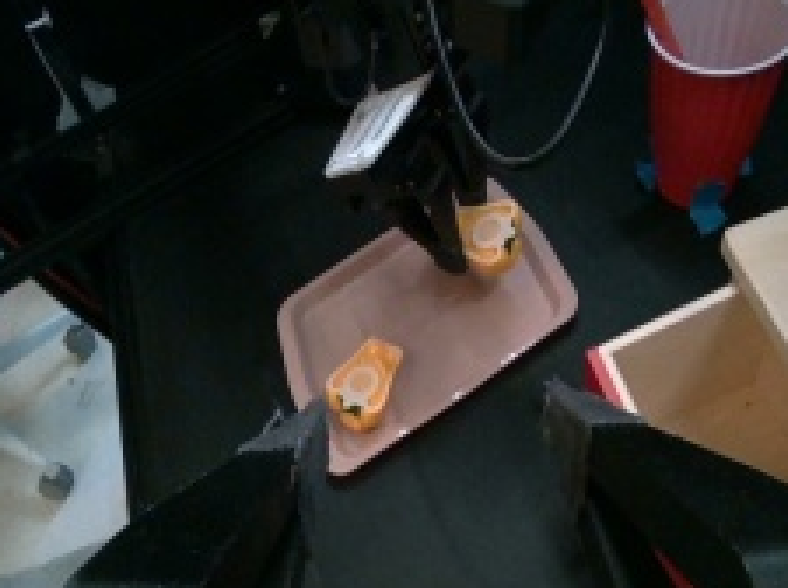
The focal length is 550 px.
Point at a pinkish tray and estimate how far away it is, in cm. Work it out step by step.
Position in the image: (453, 334)
Edges: (365, 245), (464, 394)
Span in the image = sqrt((464 - 365)^2 + (394 - 245)^2) = 179 px
Actual span ≈ 14.2 cm
Depth = focal length * actual span / span in the image = 550 * 14.2 / 179 = 43.6 cm
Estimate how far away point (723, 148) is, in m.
0.389
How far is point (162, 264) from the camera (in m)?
0.536
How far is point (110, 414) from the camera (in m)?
1.267
